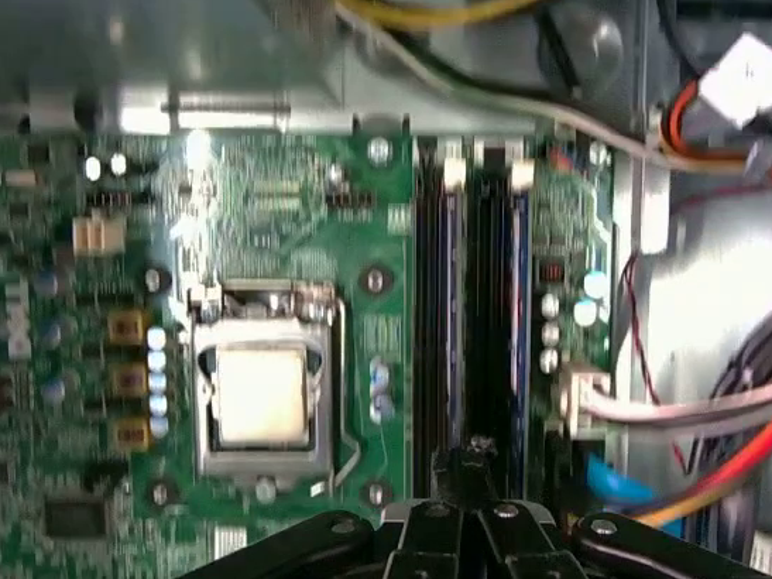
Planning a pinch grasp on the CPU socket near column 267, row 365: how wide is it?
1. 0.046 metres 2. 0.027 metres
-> 1
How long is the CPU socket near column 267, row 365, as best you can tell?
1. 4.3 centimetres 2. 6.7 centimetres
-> 2
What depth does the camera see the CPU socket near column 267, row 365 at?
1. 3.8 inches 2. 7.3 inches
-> 2
